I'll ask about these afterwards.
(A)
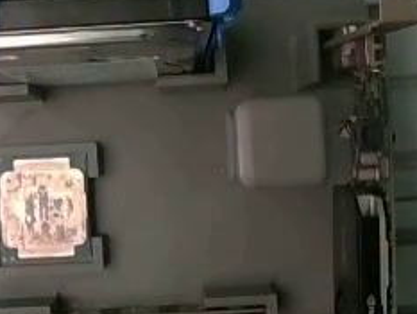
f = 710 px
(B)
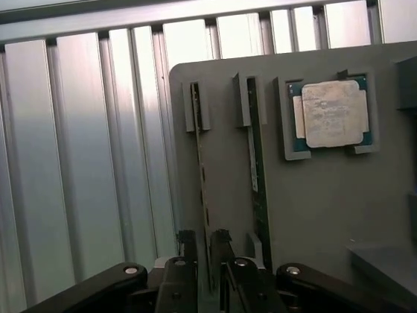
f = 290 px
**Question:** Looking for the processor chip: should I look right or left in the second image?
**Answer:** right

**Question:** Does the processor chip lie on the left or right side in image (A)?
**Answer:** left

